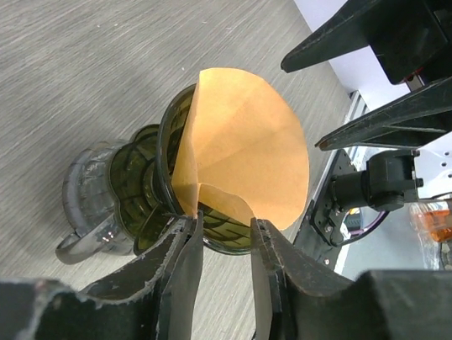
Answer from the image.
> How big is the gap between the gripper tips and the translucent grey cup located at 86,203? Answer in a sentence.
It's 14.7 cm.
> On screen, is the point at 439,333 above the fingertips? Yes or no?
No.
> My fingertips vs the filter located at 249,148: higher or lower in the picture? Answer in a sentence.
In the picture, the fingertips appear lower than the filter located at 249,148.
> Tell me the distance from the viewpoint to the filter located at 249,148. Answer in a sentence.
I'd say 20.3 cm.
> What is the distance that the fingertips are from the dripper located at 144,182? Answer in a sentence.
The gap is 9.8 cm.
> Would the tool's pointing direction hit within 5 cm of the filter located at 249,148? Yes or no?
Yes
